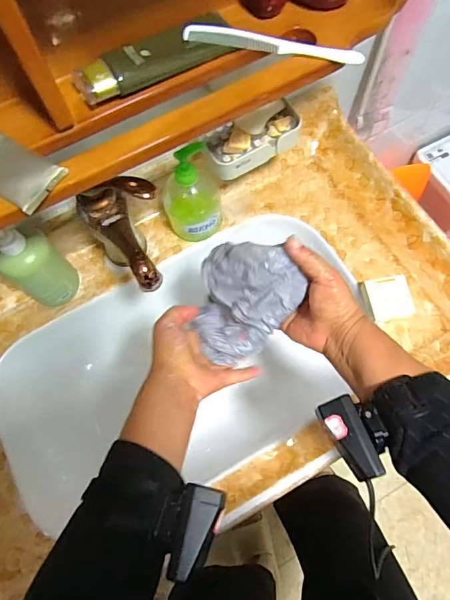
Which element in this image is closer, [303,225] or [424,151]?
[303,225]

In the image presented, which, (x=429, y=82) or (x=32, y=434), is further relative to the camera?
(x=429, y=82)

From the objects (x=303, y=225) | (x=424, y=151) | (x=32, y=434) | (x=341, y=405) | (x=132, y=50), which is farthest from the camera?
(x=424, y=151)

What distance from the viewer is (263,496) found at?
494mm

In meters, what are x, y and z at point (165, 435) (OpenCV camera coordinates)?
(-0.055, 0.124, 0.374)

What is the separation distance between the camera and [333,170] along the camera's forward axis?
69.4 cm

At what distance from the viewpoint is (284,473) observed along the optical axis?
514 millimetres

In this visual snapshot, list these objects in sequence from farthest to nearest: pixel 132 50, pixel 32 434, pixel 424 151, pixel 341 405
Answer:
pixel 424 151, pixel 32 434, pixel 132 50, pixel 341 405

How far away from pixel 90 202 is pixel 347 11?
1.180 feet

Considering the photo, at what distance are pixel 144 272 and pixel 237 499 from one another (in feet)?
0.989

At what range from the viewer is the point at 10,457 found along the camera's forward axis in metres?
0.568

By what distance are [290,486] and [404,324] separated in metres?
0.281

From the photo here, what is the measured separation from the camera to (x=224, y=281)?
0.452 m

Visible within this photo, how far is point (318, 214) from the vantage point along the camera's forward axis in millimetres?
673

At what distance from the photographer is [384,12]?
1.425 ft

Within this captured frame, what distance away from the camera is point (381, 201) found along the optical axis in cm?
64.8

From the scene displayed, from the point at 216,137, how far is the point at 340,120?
23.4 centimetres

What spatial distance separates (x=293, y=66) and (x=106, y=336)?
0.471m

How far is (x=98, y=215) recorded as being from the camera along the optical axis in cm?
51.6

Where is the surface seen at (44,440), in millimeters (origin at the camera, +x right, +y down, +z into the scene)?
(-264, 205, 598)

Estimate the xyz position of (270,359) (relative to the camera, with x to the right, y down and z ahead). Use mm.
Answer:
(82, 107, 731)

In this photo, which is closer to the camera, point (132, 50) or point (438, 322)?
point (132, 50)

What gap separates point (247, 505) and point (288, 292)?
0.268 meters
